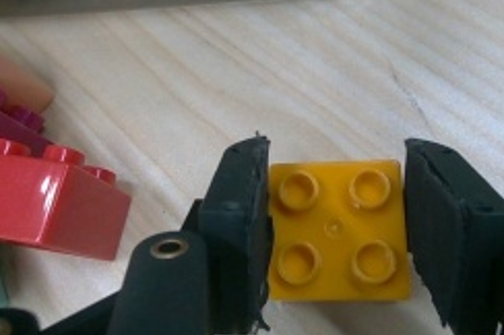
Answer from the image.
The real width of the yellow brick at pixel [339, 261] is roughly 27 mm.
